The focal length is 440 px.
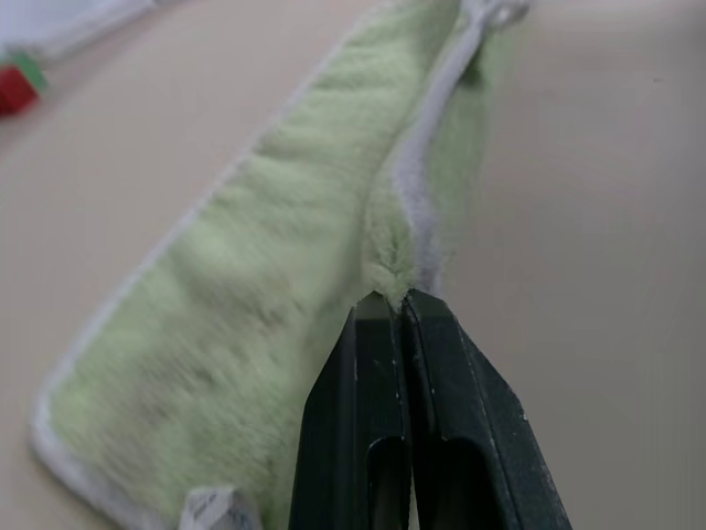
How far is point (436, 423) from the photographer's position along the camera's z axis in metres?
0.060

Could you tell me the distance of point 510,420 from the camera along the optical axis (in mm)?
62

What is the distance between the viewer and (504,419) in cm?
6.2

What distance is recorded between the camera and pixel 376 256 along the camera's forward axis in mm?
97

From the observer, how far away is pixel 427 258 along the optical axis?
0.099 meters

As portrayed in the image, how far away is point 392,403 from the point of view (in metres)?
0.062

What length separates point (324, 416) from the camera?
0.203ft

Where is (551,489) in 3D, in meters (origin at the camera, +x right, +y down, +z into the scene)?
(0.025, 0.028, 0.055)

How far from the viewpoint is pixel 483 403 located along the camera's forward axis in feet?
0.205

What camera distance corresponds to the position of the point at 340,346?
0.074 metres
